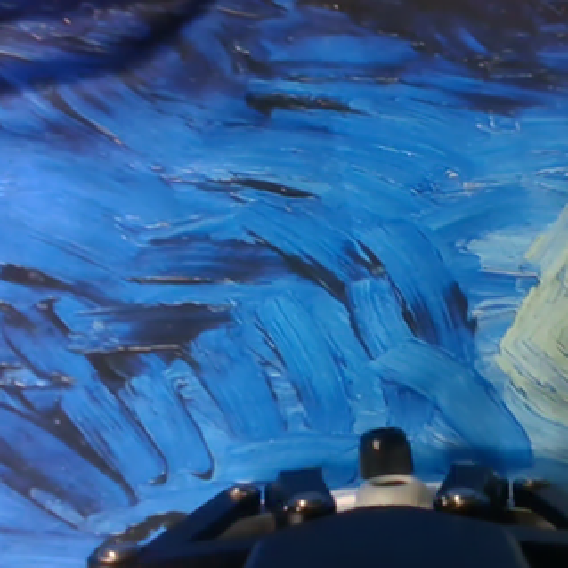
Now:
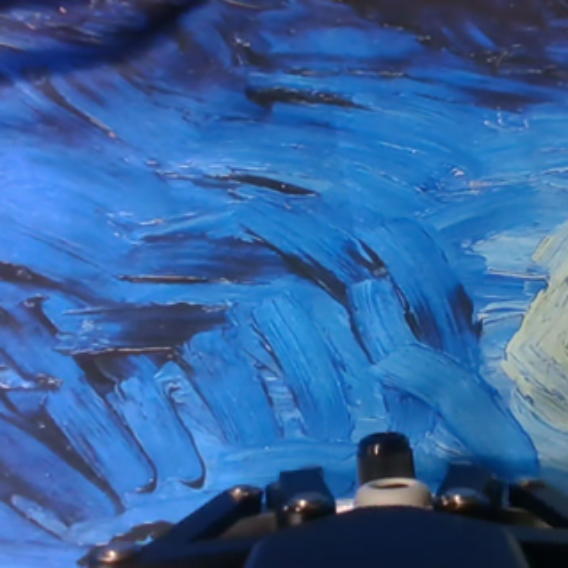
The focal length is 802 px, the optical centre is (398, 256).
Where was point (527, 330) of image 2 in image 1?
[520, 325]
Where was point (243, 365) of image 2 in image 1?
[247, 362]
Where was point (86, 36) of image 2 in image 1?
[90, 46]
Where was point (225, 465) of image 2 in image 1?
[232, 458]
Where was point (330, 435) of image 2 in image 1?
[332, 428]
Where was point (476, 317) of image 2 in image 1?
[470, 314]
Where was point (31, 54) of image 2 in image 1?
[37, 64]
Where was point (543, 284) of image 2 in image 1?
[535, 280]
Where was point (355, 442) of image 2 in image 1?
[356, 434]
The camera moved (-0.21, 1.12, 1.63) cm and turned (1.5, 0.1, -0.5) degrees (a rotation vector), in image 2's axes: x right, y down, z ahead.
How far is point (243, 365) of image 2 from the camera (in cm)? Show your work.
Same point in image 1: (247, 362)
Lens distortion: small
Corrected for the turn = (247, 362) rotated by (-1.5, -0.1, 0.5) degrees = (244, 382)
Disparity in y = 382 - 365 = 17 px
Pixels from centre = 382 - 256 = 126 px
Depth = (focal length * move down - pixels from centre * move ahead) / disparity = (802 * 1.12 - 126 * 1.63) / 17 = (898.24 - 205.38) / 17 = 692.86 / 17 = 40.8 cm
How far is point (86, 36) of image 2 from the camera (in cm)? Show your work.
Same point in image 1: (90, 46)
Lens distortion: small
Corrected for the turn = (90, 46) rotated by (-1.5, -0.1, 0.5) degrees = (92, 65)
Disparity in y = 65 - 36 = 29 px
Pixels from centre = 65 - 256 = -191 px
Depth = (focal length * move down - pixels from centre * move ahead) / disparity = (802 * 1.12 - (-191) * 1.63) / 29 = (898.24 - (-311.33)) / 29 = 1209.57 / 29 = 41.7 cm
